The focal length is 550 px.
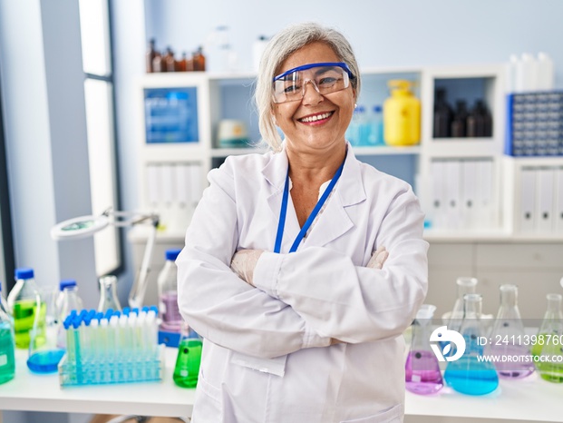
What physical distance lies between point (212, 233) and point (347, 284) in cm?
34

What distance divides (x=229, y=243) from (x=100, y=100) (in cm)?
259

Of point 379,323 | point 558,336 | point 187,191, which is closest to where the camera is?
point 379,323

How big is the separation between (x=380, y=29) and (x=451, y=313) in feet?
7.78

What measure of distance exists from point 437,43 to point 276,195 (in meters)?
2.57

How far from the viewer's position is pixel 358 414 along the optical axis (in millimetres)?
1147

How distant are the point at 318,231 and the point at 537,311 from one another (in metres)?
2.26

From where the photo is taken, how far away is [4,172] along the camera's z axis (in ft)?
7.44

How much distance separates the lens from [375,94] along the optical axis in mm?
3503

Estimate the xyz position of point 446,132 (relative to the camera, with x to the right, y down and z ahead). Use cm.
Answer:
(95, -46, 322)

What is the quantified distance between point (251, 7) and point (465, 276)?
2109mm

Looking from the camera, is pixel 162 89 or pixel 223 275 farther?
pixel 162 89

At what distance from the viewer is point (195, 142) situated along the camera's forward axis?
3.35 meters

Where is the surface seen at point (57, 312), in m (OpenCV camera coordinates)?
(-0.69, 0.31, 1.68)

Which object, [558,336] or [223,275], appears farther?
[558,336]

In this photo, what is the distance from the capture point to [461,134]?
321cm

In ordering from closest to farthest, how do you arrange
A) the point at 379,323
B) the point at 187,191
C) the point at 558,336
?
the point at 379,323 → the point at 558,336 → the point at 187,191

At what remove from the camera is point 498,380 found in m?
1.42

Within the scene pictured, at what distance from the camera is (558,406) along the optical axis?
4.46ft

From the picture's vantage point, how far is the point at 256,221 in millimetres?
1263

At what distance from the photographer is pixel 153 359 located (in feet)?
5.03

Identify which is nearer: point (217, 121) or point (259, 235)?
point (259, 235)

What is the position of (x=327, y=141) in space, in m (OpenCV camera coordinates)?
(0.10, -0.16, 1.24)
